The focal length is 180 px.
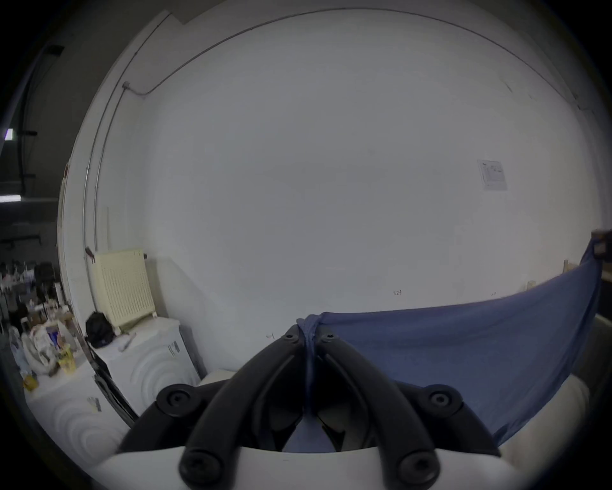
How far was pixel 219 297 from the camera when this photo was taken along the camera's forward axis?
3.034 feet

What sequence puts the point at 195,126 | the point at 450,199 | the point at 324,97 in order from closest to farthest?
the point at 450,199
the point at 324,97
the point at 195,126

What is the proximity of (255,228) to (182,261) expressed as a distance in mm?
587

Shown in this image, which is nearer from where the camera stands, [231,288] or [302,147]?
[302,147]

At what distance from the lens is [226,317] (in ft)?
3.038

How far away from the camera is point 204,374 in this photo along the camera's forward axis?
1030 mm

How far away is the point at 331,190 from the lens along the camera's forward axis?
2.478 ft

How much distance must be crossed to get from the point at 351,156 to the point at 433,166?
0.387m

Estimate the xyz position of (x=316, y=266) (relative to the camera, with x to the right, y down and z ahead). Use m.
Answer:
(0.044, 0.092, 0.795)

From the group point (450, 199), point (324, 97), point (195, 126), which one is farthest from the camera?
point (195, 126)

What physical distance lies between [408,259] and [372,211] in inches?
10.21

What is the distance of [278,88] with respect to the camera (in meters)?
0.762

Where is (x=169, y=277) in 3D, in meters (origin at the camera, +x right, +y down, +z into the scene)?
(-0.943, 0.217, 1.015)

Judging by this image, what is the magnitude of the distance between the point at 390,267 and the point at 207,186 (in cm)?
103.1

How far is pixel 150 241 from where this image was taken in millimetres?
1048

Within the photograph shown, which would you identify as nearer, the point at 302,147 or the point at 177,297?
the point at 302,147

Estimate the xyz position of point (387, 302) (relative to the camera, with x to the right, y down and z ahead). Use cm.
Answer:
(36.4, 25.4, 73.8)

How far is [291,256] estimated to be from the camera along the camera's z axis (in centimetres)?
81.5

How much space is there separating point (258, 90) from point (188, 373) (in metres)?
1.808

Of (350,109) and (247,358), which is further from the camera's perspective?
(247,358)

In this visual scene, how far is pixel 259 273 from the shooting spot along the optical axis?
2.812 feet

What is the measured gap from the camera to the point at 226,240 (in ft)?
2.905

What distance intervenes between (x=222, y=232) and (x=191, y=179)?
43.0 centimetres
